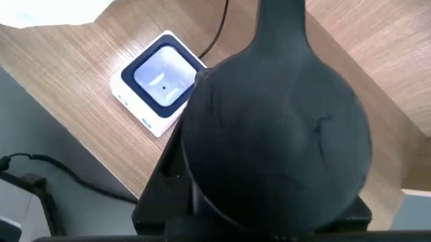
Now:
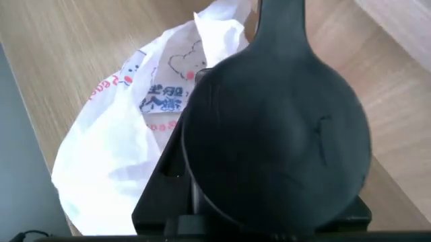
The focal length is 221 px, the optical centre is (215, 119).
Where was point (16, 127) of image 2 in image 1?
out of view
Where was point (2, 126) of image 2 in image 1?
out of view
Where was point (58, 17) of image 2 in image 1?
out of view
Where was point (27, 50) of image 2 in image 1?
out of view
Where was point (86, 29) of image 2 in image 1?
out of view
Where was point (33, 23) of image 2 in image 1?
out of view
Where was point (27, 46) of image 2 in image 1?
out of view
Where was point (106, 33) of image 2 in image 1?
out of view
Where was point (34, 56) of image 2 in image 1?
out of view
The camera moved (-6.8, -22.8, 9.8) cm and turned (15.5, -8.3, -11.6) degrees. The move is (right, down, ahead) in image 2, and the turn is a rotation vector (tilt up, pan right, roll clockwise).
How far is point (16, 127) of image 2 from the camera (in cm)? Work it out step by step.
In image 1: out of view, so can't triangulate
Depth by eye ≈ 87.0 cm
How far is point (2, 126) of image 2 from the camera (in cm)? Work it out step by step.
In image 1: out of view, so can't triangulate
Depth by eye ≈ 86.2 cm
